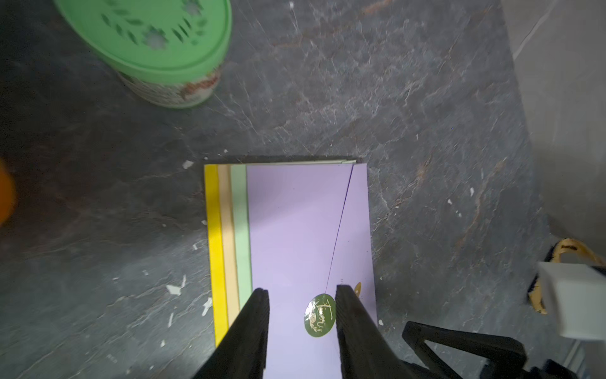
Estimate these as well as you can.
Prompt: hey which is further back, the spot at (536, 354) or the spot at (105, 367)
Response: the spot at (536, 354)

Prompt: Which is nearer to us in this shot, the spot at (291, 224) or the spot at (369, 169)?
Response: the spot at (291, 224)

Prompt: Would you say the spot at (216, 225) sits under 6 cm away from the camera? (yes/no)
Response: no

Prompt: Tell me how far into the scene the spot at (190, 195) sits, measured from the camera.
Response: 14.0 cm

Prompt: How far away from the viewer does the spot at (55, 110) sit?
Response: 11.6 cm

